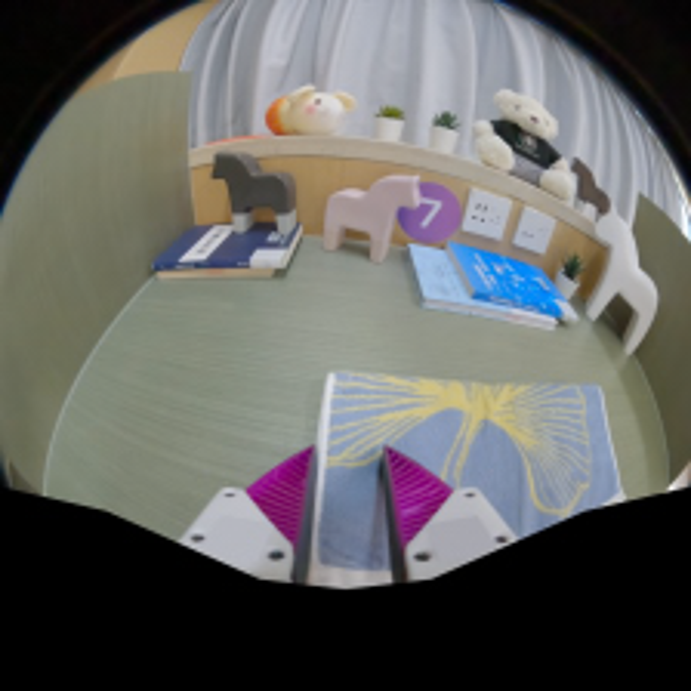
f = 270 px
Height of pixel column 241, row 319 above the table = 0 mm
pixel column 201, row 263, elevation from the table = 28 mm
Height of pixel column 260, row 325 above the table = 0 mm
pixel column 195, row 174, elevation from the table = 143 mm
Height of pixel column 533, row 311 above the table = 17 mm
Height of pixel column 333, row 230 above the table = 40 mm
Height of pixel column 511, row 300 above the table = 26 mm
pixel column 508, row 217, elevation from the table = 113 mm
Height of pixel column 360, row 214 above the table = 77 mm
